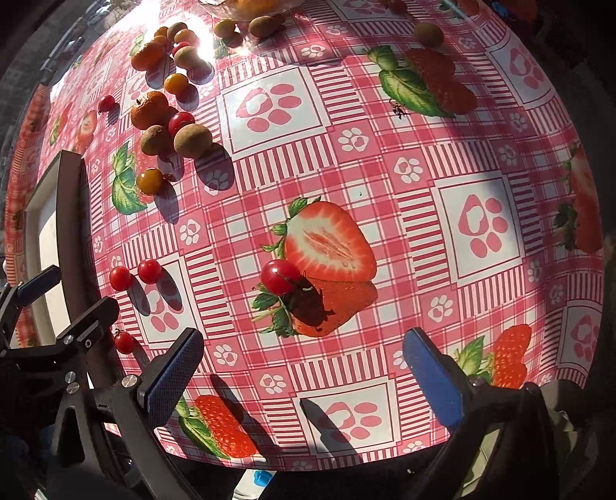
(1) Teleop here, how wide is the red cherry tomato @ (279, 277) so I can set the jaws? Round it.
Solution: 0.02 meters
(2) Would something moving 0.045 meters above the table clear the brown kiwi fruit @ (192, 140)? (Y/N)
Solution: Y
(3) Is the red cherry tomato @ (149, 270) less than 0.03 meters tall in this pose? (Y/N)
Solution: Y
